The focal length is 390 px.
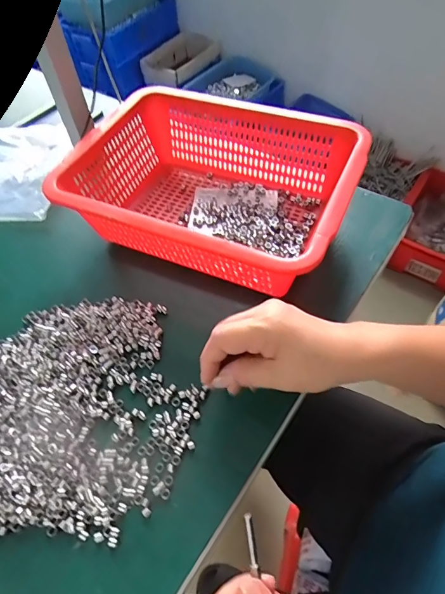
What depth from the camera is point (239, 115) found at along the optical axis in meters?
0.49

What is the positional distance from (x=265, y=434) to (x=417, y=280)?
124.1cm

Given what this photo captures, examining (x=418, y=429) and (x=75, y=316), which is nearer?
(x=75, y=316)

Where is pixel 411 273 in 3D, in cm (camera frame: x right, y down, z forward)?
(67.7, -8.5, 141.3)

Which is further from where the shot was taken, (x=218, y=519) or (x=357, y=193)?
(x=357, y=193)

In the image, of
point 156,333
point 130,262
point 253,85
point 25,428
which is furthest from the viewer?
point 253,85

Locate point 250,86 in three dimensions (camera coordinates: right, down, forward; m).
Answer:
(0.124, -0.924, 1.736)

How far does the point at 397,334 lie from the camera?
0.33m

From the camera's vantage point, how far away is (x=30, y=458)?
0.34m

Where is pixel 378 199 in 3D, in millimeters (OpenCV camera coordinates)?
(203, -127, 516)

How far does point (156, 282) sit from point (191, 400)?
0.15 metres

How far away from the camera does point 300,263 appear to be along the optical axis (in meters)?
0.33

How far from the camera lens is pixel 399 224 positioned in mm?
483

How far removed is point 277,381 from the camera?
0.31m

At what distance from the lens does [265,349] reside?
299 millimetres

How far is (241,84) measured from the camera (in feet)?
5.69

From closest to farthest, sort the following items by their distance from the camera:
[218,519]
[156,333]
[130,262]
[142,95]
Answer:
[218,519]
[156,333]
[130,262]
[142,95]

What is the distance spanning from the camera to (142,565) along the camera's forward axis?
0.30 m

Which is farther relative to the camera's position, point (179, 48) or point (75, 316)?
point (179, 48)

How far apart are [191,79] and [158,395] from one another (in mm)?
1696

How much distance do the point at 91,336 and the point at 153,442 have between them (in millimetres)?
130

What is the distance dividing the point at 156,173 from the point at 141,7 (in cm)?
150.1

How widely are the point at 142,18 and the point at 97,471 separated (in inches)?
73.53
